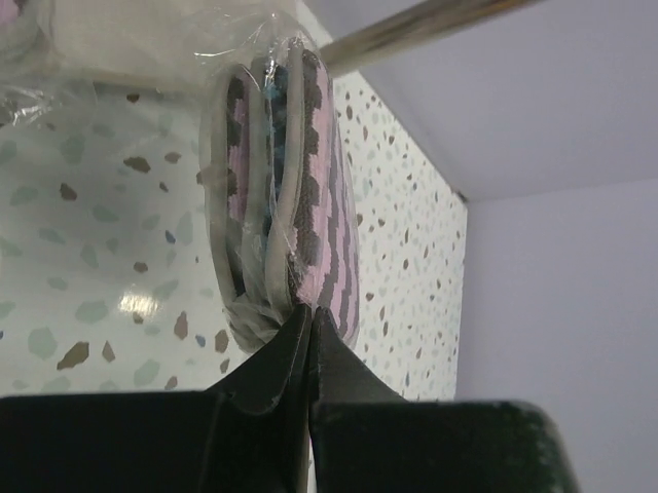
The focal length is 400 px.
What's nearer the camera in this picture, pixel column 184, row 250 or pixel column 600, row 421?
Pixel column 184, row 250.
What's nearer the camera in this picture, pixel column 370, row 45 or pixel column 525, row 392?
Pixel column 370, row 45.
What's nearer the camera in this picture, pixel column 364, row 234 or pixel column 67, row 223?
Pixel column 67, row 223.
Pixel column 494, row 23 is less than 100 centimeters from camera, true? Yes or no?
Yes.
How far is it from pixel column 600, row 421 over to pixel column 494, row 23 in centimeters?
62 centimeters.
